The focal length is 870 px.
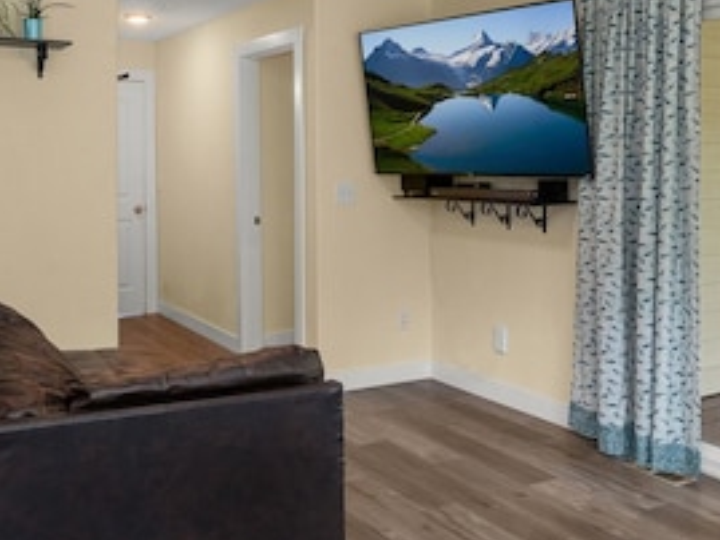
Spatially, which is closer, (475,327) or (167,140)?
(475,327)

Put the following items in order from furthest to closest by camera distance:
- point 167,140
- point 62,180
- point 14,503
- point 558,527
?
point 167,140
point 62,180
point 558,527
point 14,503

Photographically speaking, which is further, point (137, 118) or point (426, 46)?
point (137, 118)

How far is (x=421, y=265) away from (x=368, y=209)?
0.52 m

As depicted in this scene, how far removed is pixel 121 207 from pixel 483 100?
152 inches

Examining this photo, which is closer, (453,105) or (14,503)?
(14,503)

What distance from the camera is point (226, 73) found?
5882 millimetres

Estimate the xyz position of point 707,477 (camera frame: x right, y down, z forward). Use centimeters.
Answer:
(143, 84, 376)

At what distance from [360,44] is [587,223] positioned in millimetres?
1714

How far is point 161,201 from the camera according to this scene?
7.15m

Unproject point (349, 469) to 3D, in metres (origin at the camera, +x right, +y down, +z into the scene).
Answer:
(-0.05, 0.83, 3.84)

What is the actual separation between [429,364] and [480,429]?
1.04 meters

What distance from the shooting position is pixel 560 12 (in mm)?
3654

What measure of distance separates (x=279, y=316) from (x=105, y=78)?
2.19 m

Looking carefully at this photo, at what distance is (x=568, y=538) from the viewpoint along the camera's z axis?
316 centimetres

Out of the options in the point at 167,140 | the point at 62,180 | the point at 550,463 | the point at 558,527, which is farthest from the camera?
the point at 167,140

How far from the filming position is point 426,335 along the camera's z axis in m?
5.38

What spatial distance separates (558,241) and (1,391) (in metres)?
2.98

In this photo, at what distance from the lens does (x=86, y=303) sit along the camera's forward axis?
476cm

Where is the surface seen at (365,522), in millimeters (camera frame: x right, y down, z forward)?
(15, 899, 3289)

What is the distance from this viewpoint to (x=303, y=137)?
197 inches

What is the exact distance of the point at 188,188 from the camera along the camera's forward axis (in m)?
6.69

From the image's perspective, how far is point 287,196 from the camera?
20.2ft
